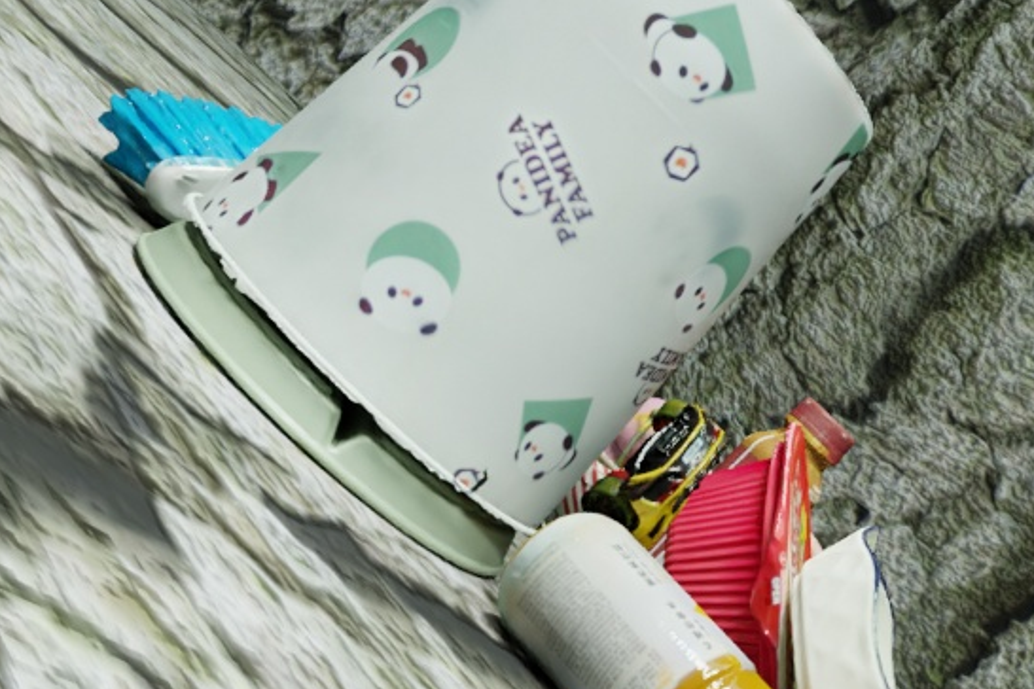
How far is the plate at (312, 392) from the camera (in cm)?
83.1
